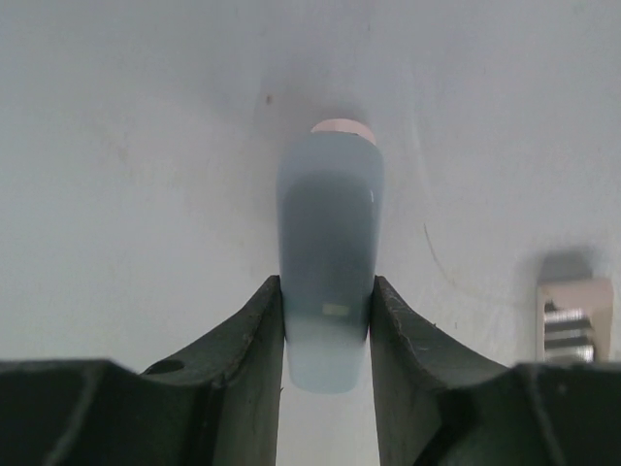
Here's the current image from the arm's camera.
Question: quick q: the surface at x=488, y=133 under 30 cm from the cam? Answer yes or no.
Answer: Yes

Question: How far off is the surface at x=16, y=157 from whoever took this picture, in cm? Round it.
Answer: Roughly 20 cm from the viewpoint.

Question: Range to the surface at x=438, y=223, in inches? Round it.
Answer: 8 in.

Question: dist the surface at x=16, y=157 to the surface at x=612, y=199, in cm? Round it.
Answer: ~28 cm

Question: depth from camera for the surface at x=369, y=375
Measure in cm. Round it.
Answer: 23 cm, roughly.

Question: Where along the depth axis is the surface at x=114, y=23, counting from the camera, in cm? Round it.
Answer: That's 18 cm.

